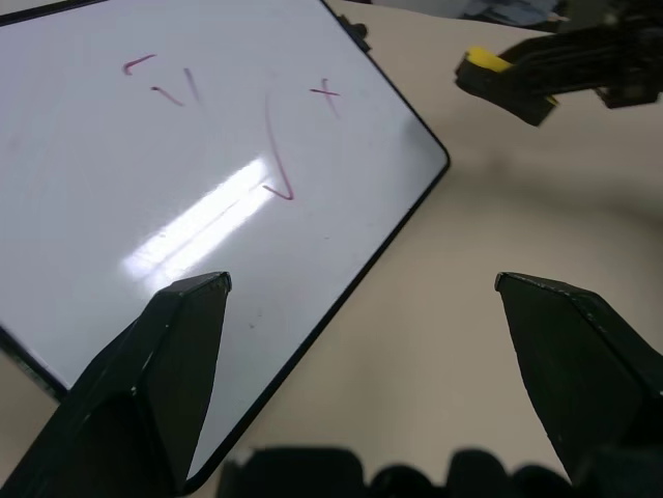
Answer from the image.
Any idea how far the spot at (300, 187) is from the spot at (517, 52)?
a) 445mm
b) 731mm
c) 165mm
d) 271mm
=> c
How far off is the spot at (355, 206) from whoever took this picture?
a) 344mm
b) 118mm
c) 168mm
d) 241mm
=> d
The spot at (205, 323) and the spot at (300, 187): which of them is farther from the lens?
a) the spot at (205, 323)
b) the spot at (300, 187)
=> b
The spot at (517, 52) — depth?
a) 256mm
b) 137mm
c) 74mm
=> a
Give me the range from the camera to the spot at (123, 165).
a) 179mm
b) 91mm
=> a
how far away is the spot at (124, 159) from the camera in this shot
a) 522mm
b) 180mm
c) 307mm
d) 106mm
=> b
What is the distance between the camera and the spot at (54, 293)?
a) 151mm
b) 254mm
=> a
